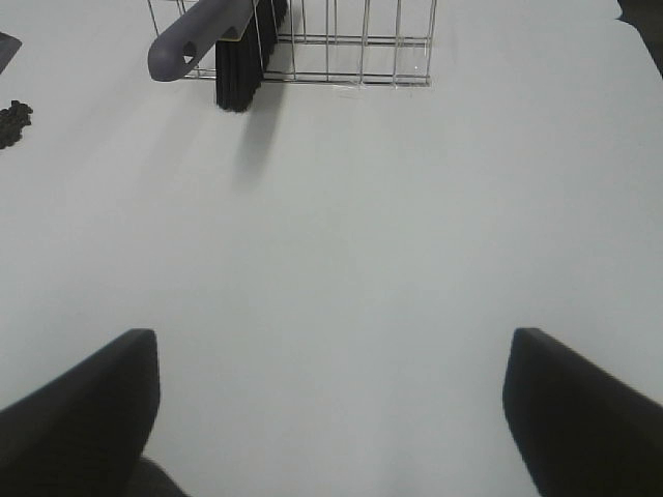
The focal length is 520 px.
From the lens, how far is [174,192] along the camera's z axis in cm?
47.5

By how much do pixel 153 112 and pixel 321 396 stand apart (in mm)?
359

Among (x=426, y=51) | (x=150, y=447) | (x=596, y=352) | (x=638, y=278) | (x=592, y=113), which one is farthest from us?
(x=426, y=51)

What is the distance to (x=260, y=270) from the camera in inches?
16.45

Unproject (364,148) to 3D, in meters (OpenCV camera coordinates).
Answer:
(0.032, -0.080, 0.508)

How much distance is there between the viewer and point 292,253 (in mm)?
428

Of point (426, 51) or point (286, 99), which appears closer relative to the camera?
point (286, 99)

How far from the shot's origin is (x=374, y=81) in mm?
581

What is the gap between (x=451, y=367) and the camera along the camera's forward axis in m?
0.362

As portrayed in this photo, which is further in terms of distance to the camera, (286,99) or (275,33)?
(275,33)

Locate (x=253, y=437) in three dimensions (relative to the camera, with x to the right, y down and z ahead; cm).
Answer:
(-5.0, 13.3, 33.5)

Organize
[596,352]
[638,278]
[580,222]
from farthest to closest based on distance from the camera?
[580,222] → [638,278] → [596,352]

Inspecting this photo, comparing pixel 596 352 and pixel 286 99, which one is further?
pixel 286 99

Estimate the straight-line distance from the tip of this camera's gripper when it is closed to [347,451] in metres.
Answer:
0.235

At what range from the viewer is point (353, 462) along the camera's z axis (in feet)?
1.064

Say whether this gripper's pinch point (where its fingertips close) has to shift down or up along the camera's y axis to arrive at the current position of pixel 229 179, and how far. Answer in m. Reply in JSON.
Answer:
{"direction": "up", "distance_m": 0.079}

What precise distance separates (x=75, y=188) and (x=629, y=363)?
47.5 cm

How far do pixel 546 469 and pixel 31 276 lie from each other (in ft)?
1.391

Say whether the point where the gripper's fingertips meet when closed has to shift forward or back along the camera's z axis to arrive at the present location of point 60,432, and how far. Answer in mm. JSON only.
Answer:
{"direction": "back", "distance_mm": 42}

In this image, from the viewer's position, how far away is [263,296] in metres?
0.402

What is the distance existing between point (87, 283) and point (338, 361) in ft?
0.689

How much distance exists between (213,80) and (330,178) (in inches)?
8.15

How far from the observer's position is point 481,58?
60.1cm

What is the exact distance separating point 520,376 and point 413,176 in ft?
1.247

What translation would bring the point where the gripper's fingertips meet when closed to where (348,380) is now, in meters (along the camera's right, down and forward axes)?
(0.011, 0.072, 0.237)

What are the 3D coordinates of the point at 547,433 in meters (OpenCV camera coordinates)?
(0.042, 0.039, 0.101)

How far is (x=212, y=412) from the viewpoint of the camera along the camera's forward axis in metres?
0.346
